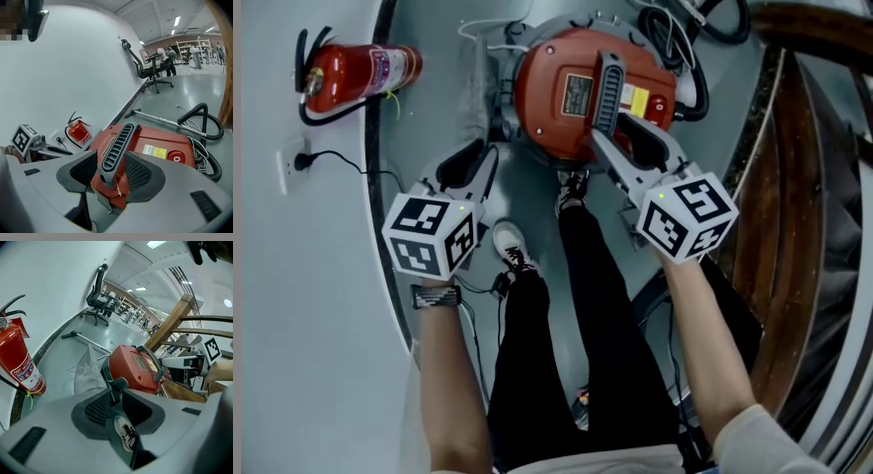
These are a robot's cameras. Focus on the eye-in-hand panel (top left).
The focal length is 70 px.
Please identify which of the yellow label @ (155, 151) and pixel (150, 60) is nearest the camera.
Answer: yellow label @ (155, 151)
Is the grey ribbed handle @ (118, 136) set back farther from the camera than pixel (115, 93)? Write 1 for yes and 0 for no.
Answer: 0
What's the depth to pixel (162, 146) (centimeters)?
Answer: 11.9
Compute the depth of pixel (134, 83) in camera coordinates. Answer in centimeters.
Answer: 129.3
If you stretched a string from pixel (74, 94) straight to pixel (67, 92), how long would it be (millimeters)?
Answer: 65
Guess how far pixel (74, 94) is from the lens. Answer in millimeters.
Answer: 525
